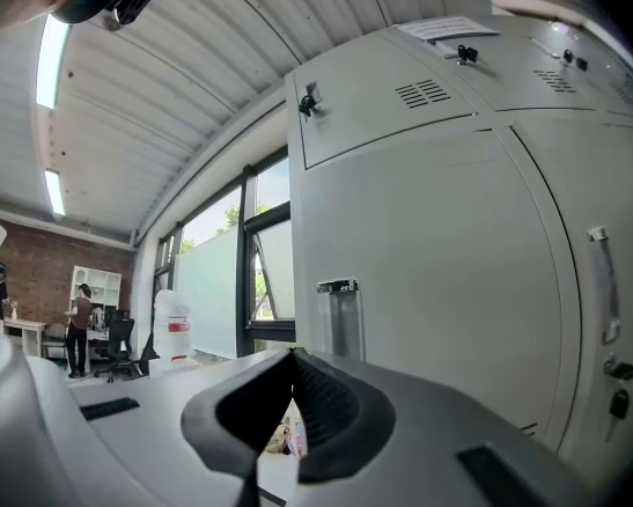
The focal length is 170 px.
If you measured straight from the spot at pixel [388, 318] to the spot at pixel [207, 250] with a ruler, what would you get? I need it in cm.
202 cm
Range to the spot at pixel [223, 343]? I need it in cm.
134 cm
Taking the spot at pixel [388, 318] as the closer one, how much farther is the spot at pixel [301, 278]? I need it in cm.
6 cm
